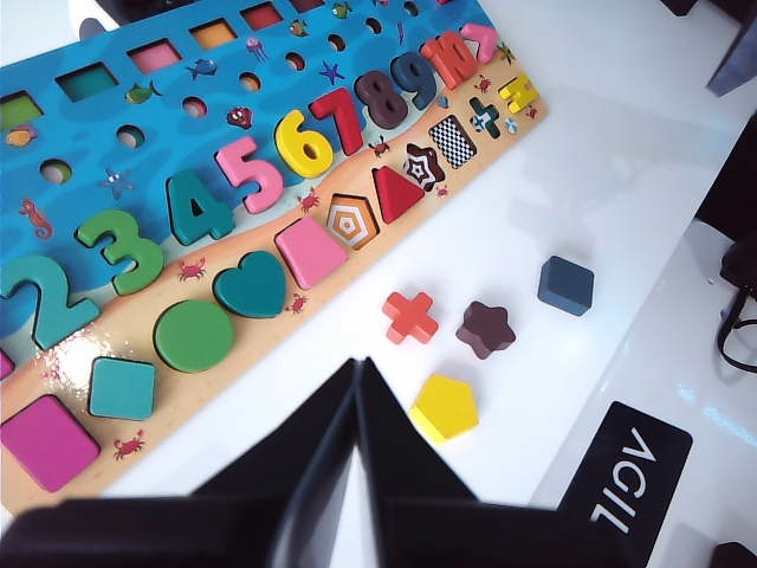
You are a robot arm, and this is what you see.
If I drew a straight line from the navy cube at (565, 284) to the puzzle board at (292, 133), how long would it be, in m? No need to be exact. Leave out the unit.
0.21

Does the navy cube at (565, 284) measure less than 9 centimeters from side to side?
yes

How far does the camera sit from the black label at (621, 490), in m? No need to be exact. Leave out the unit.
0.34

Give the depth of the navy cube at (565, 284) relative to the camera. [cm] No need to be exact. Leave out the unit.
37

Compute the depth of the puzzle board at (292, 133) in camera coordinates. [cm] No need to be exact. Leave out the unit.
34

